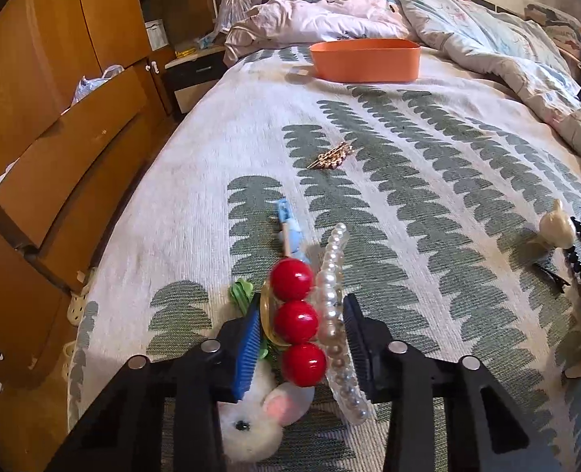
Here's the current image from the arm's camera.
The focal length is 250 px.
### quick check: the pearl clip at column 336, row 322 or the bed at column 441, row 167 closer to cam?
pearl clip

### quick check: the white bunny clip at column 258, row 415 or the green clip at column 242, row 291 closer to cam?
white bunny clip

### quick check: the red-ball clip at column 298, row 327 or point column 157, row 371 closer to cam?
point column 157, row 371

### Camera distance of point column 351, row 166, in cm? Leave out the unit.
22.2

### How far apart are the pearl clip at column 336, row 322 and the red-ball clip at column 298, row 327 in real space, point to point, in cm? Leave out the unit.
2.3

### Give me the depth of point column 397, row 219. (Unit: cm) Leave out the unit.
17.3

